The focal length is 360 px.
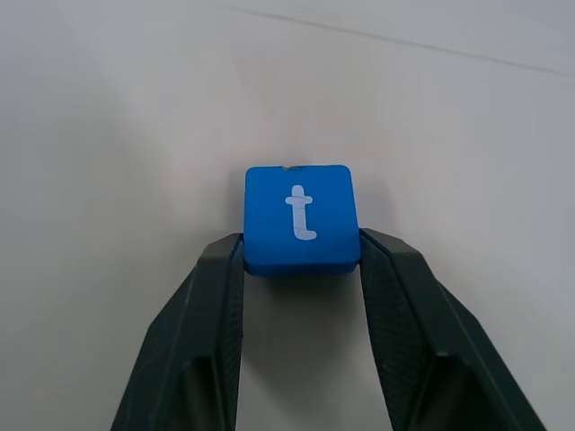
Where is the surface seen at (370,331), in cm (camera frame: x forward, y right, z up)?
(8.6, 2.2, -2.9)

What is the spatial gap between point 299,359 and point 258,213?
0.041 m

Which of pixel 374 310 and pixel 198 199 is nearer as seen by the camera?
pixel 374 310

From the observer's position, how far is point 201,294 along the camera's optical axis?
6.7 centimetres

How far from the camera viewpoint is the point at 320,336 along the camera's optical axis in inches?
3.90

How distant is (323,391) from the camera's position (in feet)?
0.291

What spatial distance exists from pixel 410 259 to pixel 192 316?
4.5cm

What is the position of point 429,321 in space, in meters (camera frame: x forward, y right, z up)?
(0.061, 0.025, -0.018)

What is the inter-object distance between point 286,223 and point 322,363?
39 mm

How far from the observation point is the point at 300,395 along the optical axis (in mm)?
88

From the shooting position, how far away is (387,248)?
0.258ft

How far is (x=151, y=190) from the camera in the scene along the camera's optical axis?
0.117 metres

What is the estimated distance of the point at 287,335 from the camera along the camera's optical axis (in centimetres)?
9.9

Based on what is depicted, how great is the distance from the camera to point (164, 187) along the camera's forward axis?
0.387ft

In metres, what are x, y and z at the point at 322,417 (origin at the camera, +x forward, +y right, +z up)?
(0.085, 0.010, -0.049)

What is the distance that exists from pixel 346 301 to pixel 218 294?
0.051 m

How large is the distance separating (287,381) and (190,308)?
0.131 feet

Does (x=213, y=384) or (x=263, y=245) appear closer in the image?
(x=213, y=384)

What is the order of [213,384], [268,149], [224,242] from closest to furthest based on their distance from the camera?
[213,384]
[224,242]
[268,149]

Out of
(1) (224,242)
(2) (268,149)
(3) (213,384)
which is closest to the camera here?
(3) (213,384)

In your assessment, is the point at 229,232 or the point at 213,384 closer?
the point at 213,384

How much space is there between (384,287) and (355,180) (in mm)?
54

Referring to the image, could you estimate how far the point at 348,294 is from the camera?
107 mm
